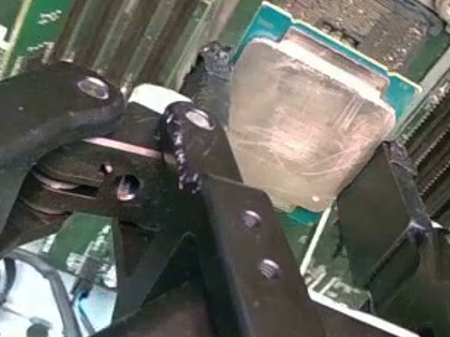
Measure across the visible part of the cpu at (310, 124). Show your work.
Real span ≈ 4.0 cm
Endpoints: (230, 79), (368, 157)
Apparent span = √((368 − 230)² + (157 − 79)²) = 159 px
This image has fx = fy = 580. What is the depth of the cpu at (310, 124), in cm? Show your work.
Depth = focal length × real span / apparent span = 580 × 4.0 / 159 = 14.6 cm
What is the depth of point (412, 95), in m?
0.144
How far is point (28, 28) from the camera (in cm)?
15.8
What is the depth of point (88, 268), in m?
0.250
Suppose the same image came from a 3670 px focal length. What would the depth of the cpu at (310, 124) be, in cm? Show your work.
Depth = focal length × real span / apparent span = 3670 × 4.0 / 159 = 92.3 cm
